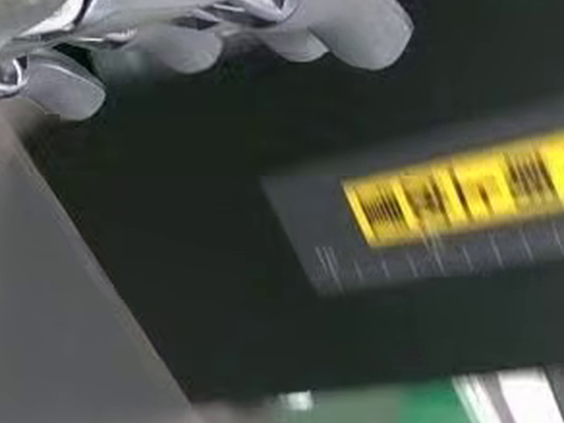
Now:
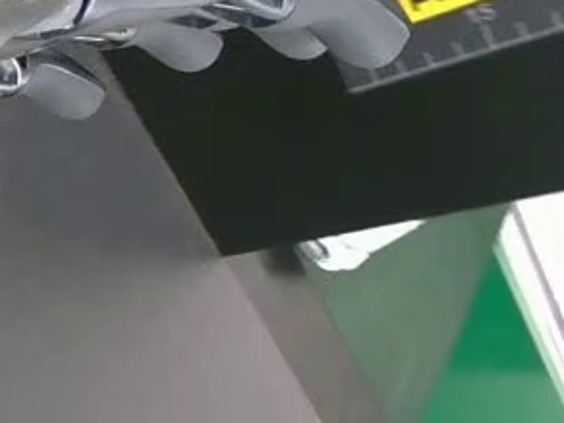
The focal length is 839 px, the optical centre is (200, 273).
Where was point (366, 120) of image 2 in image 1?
[328, 315]
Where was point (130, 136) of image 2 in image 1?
[105, 305]
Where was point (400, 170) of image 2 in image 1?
[357, 349]
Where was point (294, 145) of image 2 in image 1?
[260, 321]
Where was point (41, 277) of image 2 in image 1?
out of view
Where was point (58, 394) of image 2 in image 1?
out of view
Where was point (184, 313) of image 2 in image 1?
out of view
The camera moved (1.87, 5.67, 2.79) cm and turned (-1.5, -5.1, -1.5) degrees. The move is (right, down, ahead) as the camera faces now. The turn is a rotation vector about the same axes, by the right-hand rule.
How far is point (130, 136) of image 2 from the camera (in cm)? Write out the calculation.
Same point in image 1: (105, 305)
Lens distortion: small
Corrected for the turn = (105, 305) rotated by (1.5, 5.1, 1.5) degrees = (180, 281)
Disparity in y = 281 - 136 = 145 px
Pixels from centre = 281 - 273 = 8 px
Depth = (focal length * move down - pixels from centre * move ahead) / disparity = (839 * 5.67 - 8 * 2.79) / 145 = (4757.13 - 22.32) / 145 = 4734.81 / 145 = 32.7 cm
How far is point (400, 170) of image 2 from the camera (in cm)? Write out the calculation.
Same point in image 1: (357, 349)
Lens distortion: small
Corrected for the turn = (357, 349) rotated by (1.5, 5.1, 1.5) degrees = (434, 333)
Disparity in y = 333 - 170 = 163 px
Pixels from centre = 333 - 273 = 60 px
Depth = (focal length * move down - pixels from centre * move ahead) / disparity = (839 * 5.67 - 60 * 2.79) / 163 = (4757.13 - 167.4) / 163 = 4589.73 / 163 = 28.2 cm
